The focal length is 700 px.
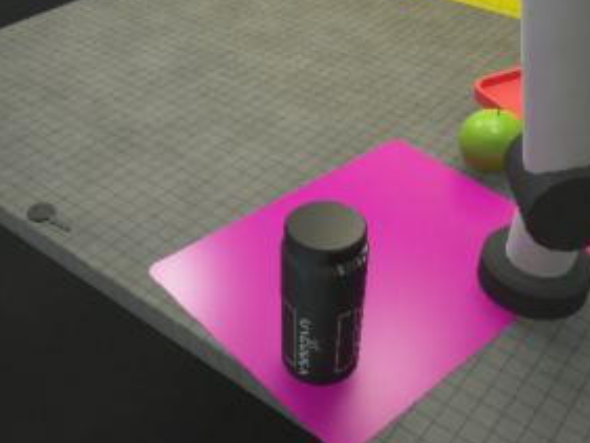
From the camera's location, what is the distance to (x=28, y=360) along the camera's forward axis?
1337 millimetres

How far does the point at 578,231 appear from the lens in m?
0.548

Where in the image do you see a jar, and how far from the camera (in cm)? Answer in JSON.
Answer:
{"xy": [322, 290], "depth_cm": 47.7}

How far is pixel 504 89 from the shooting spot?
91.5 centimetres

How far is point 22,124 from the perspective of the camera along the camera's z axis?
846mm

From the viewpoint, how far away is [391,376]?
0.557 m

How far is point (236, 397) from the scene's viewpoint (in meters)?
1.273
